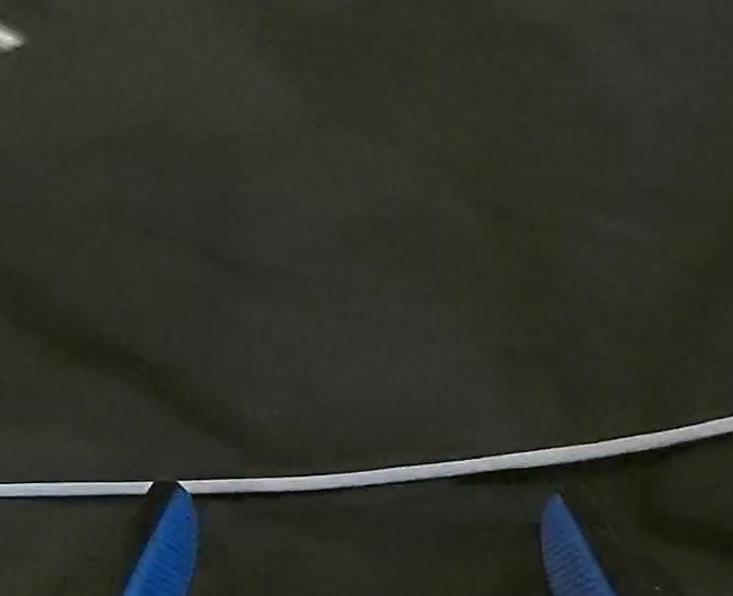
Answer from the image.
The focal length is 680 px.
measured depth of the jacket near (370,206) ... 13.4 cm
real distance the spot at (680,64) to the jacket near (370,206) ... 7.8 cm
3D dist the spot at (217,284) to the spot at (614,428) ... 8.2 cm
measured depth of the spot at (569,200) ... 13.1 cm
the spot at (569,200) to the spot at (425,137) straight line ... 3.2 cm
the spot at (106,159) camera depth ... 14.3 cm
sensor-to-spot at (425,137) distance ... 13.6 cm
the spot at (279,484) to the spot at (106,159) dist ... 8.1 cm
